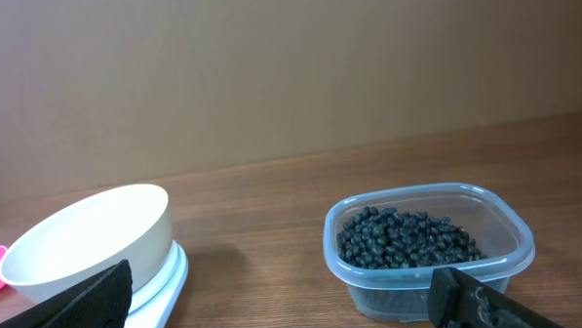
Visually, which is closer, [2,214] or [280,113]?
[280,113]

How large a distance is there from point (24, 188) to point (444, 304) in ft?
3.07

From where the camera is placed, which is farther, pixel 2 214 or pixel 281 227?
pixel 2 214

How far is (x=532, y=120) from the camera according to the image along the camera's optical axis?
0.57 meters

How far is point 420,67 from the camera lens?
552mm

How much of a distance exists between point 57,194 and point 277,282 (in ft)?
2.16

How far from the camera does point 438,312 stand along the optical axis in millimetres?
94

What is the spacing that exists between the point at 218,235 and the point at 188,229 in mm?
60

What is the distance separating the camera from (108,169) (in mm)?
693

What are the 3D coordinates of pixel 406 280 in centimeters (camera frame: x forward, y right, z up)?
(22.9, 8.3, -8.4)

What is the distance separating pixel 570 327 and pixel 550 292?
3.3cm

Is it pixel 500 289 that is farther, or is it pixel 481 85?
pixel 481 85

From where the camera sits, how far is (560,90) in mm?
550

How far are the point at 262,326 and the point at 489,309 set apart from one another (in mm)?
266

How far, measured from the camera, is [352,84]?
1.880ft

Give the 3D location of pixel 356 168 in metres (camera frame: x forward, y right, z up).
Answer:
(0.543, 0.111, -0.008)

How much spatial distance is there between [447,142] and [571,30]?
249 mm

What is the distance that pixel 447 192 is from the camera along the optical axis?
0.31m

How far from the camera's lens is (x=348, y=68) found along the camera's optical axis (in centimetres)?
56.1

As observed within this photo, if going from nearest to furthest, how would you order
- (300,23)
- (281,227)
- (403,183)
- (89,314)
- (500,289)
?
1. (89,314)
2. (500,289)
3. (281,227)
4. (403,183)
5. (300,23)

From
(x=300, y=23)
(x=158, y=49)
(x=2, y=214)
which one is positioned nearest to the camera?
(x=300, y=23)

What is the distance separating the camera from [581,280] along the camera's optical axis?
277mm

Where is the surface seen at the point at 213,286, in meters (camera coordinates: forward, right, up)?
(0.358, -0.088, -0.140)
